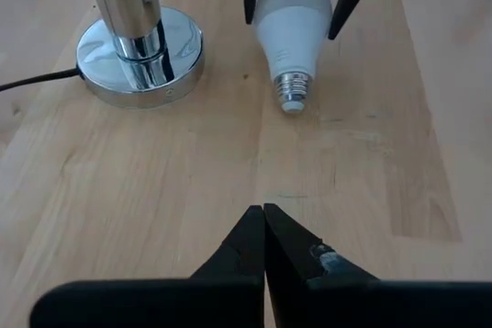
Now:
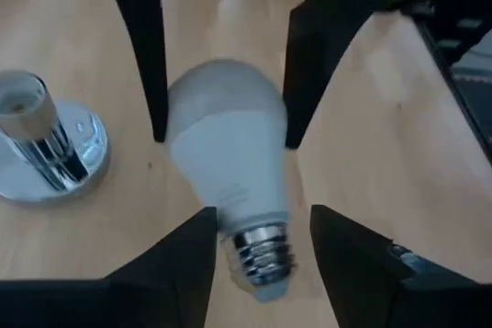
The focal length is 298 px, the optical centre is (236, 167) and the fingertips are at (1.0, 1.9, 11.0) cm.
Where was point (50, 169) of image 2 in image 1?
[143, 66]
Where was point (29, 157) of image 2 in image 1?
[126, 52]
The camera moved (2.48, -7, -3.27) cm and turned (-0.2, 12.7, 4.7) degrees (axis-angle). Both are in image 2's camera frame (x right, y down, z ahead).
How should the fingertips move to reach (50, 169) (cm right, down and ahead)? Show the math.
Match in image 1: (143, 66)
Lens distortion: small
With the camera's turn undone = (143, 66) rotated by (0.2, -12.7, -4.7) degrees = (54, 66)
Disparity in y = 66 - 169 = -103 px
Pixels from centre = 66 - 167 = -101 px
Depth = (focal length × move down - pixels from centre × move ahead) / disparity = (298 × (-7) - (-101) × (-3.27)) / (-103) = (-2086 - 330.27) / (-103) = -2416.27 / (-103) = 23.5 cm
Right of the camera ≈ -14.9 cm
Down from the camera ≈ 0.1 cm
From the fingertips = (right, down, depth) - fingertips = (-14.9, 0.1, 23.5) - (1.0, 1.9, 11.0) = (-15.9, -1.8, 12.5) cm
Would the fingertips close on that exact spot? no
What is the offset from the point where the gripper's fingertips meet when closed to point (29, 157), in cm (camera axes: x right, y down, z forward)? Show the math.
Match in image 1: (126, 52)
Lens distortion: small
With the camera's turn undone = (126, 52) rotated by (0.2, -12.7, -4.7) degrees = (32, 50)
Disparity in y = 50 - 157 = -107 px
Pixels from centre = 50 - 167 = -117 px
Depth = (focal length × move down - pixels from centre × move ahead) / disparity = (298 × (-7) - (-117) × (-3.27)) / (-107) = (-2086 - 382.59) / (-107) = -2468.59 / (-107) = 23.1 cm
Right of the camera ≈ -16.2 cm
Down from the camera ≈ -0.8 cm
From the fingertips = (right, down, depth) - fingertips = (-16.2, -0.8, 23.1) - (1.0, 1.9, 11.0) = (-17.2, -2.7, 12.1) cm
Would the fingertips close on that exact spot? no
